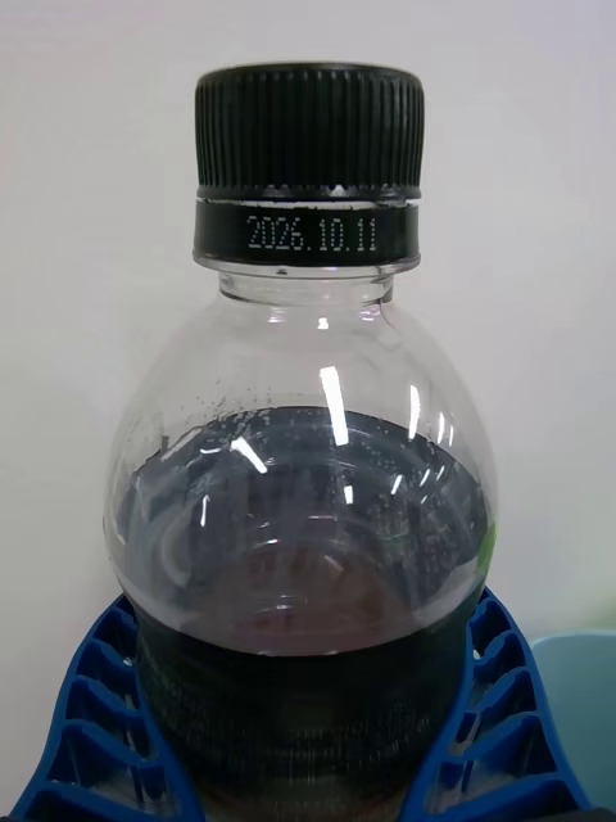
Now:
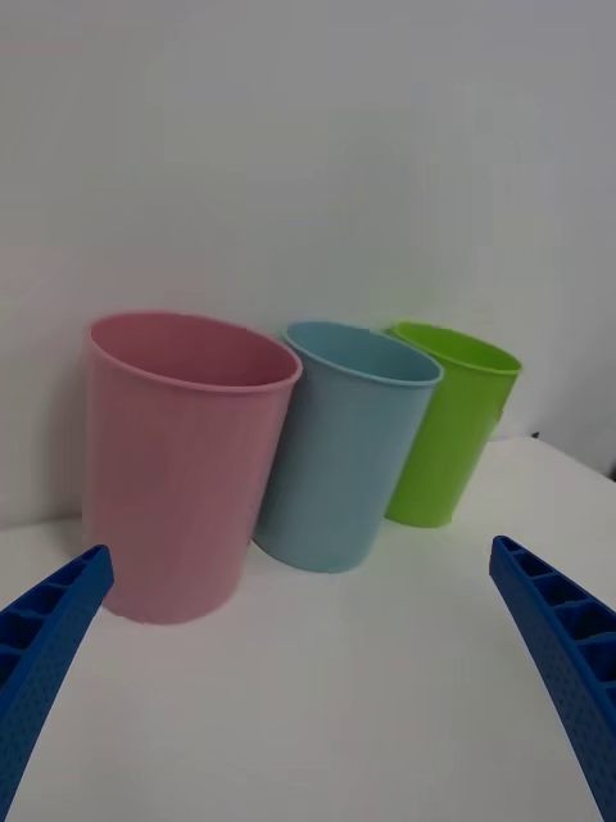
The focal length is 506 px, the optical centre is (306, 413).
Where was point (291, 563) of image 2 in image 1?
out of view
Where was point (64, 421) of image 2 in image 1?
out of view
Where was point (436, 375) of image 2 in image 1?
out of view
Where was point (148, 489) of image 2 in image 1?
out of view
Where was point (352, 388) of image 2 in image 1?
out of view
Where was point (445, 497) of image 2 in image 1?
out of view
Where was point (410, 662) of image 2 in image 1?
out of view
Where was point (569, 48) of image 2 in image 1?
out of view
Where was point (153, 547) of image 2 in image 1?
out of view
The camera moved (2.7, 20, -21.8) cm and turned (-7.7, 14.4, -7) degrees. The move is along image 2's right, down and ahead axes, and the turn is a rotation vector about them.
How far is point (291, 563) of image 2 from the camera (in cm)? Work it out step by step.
In image 1: out of view, so can't triangulate
Depth ~ 52.0 cm
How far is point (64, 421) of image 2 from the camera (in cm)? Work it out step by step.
In image 1: out of view, so can't triangulate
Depth ~ 46.2 cm
